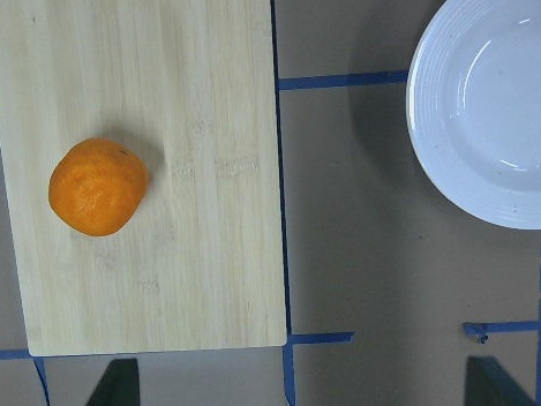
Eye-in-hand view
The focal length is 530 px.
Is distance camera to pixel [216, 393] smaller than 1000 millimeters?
yes
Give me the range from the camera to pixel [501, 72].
It's roughly 454 millimeters from the lens.
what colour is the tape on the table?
dark blue
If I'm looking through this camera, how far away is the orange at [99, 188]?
Estimated at 407 millimeters.
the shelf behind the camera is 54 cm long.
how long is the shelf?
54 cm
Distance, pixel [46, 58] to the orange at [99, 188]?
About 132 millimeters.
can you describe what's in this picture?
an orange citrus fruit sits on a light wooden board next to a white plate, on a grey-brown surface marked with blue tape.
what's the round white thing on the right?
a plate
